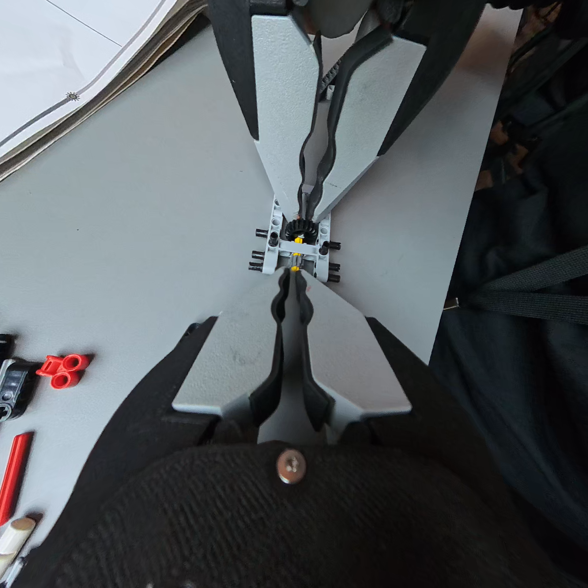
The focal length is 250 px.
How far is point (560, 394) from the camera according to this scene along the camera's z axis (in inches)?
6.14

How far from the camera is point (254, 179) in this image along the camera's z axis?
177 millimetres

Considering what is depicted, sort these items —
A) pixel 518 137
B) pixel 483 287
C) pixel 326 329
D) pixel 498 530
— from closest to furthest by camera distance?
pixel 498 530 → pixel 326 329 → pixel 483 287 → pixel 518 137

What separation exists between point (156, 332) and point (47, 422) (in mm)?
56

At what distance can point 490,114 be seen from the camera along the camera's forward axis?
11.56 inches

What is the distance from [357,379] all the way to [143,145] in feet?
0.621

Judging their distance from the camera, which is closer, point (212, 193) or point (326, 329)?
point (326, 329)

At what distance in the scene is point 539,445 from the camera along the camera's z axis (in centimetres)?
17.0

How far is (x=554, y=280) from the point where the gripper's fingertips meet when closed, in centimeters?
16.8

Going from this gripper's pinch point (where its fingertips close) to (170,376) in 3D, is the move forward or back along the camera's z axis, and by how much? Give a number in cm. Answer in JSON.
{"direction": "back", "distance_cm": 8.0}

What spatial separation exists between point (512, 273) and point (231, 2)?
0.216 metres

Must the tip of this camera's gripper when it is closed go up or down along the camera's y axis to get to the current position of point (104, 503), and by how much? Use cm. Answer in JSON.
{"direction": "down", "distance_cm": 5.6}

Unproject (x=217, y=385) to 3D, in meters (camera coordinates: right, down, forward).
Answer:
(-0.022, 0.026, 0.070)

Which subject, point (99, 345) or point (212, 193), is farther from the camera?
point (212, 193)

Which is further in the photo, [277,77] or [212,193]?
[212,193]

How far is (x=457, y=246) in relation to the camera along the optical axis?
8.45 inches

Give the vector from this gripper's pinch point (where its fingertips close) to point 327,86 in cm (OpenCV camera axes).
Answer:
(3.0, -17.0, 6.7)

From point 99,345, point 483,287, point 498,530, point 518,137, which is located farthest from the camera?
point 518,137

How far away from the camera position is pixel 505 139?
1067 millimetres

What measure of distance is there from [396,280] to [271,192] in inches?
4.44

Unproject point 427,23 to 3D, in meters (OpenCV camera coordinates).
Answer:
(0.046, -0.092, 0.084)

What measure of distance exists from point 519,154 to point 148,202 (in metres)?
1.665

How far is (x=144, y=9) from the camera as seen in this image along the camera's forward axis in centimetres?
16.4

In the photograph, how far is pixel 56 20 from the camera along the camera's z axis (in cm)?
15.5

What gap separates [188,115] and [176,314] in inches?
5.70

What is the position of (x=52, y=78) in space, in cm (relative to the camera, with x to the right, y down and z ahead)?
(-14.4, -12.8, 14.7)

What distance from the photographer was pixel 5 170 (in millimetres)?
132
